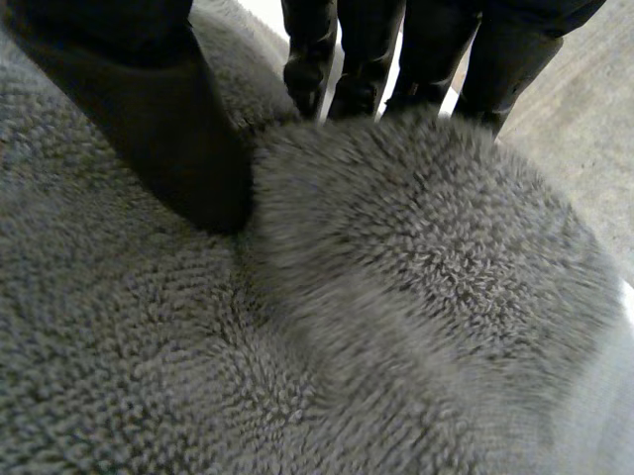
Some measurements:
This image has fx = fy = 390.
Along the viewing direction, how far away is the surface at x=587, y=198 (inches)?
roughly 20.8 in
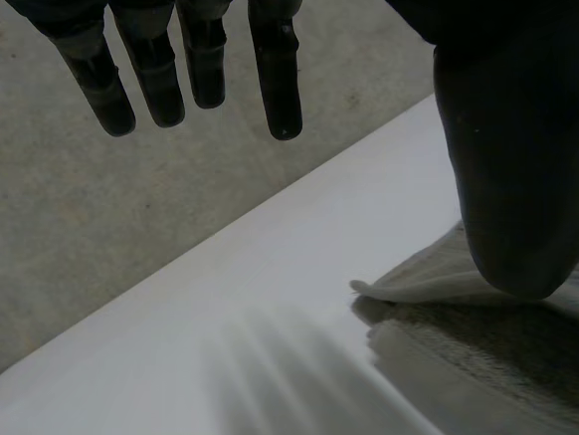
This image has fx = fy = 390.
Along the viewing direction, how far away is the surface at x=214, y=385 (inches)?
roughly 12.1 in
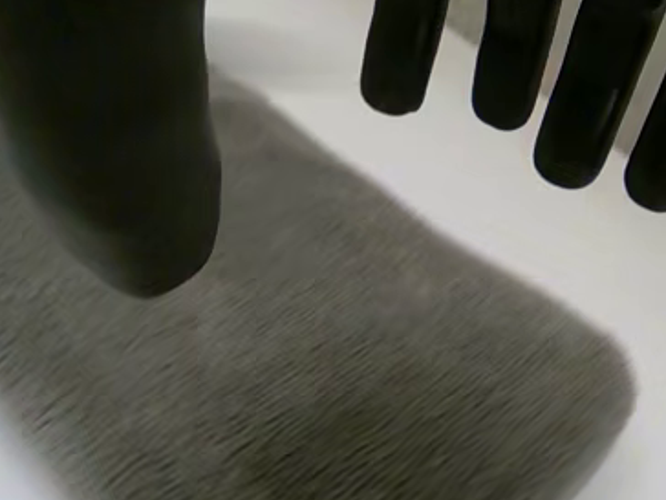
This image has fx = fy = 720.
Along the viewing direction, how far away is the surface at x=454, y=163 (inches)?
roughly 19.9 in
